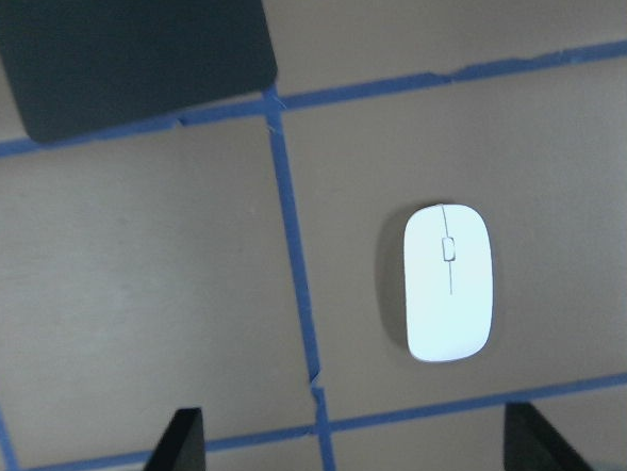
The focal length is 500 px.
what depth is the spot at <497, 157> at
Answer: Roughly 33.1 centimetres from the viewpoint.
From this vantage point, how far off is the spot at <71, 71>?
Answer: 30.7 centimetres from the camera.
i need the depth for the spot at <448, 231>
Answer: Roughly 33.5 centimetres from the viewpoint.
i need the depth for the spot at <426, 307>
Answer: Depth: 34.5 centimetres.
Can you tell how far the spot at <270, 104> is from the camera?
Answer: It's 31.7 centimetres away.
